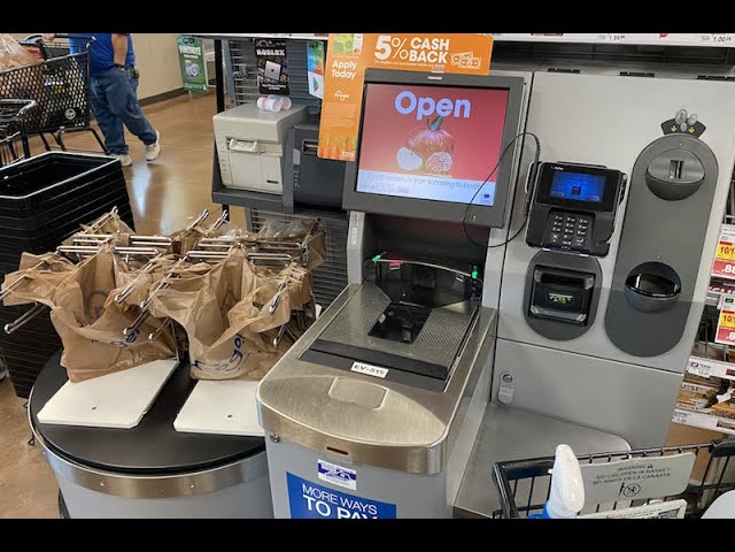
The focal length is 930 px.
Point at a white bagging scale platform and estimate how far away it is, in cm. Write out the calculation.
Location: (109, 398)
Opposite edges: (39, 420), (177, 365)
Span in pixels = sqrt((177 - 39)^2 + (420 - 365)^2) = 149 px
Actual span: about 34.8 cm
Distance from the camera = focal length * actual span / span in pixels = 930 * 34.8 / 149 = 217.2 cm
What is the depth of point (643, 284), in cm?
196.4
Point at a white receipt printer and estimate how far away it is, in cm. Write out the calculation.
Location: (254, 146)
Opposite edges: (240, 189), (264, 112)
Span in pixels = sqrt((264 - 240)^2 + (189 - 112)^2) = 81 px
Actual span: about 20.7 cm
Distance from the camera = focal length * actual span / span in pixels = 930 * 20.7 / 81 = 237.7 cm
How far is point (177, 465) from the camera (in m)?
2.034
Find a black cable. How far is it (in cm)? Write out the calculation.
Location: (489, 176)
Opposite edges: (478, 246), (533, 133)
Span in pixels = sqrt((533 - 478)^2 + (246 - 133)^2) = 126 px
Actual span: about 26.6 cm
Distance from the camera = focal length * actual span / span in pixels = 930 * 26.6 / 126 = 196.3 cm
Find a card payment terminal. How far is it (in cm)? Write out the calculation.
Location: (574, 207)
Opposite edges: (531, 245), (618, 170)
Span in pixels = sqrt((618 - 531)^2 + (245 - 170)^2) = 115 px
Actual span: about 23.7 cm
Distance from the camera = focal length * actual span / span in pixels = 930 * 23.7 / 115 = 191.7 cm
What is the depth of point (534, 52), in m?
2.207
